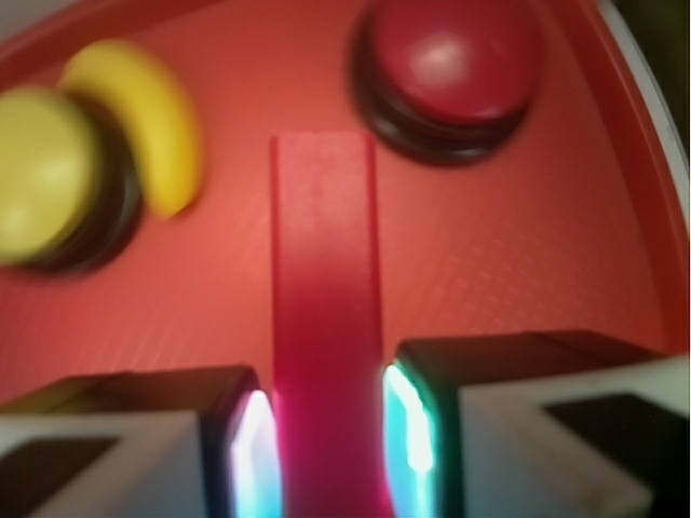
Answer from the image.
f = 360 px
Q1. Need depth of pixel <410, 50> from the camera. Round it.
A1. 13 cm.

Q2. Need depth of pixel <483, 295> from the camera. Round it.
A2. 17 cm.

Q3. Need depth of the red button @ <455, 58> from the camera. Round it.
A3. 13 cm.

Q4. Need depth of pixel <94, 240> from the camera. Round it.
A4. 15 cm.

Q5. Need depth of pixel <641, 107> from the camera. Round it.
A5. 16 cm.

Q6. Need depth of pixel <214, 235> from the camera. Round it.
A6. 16 cm.

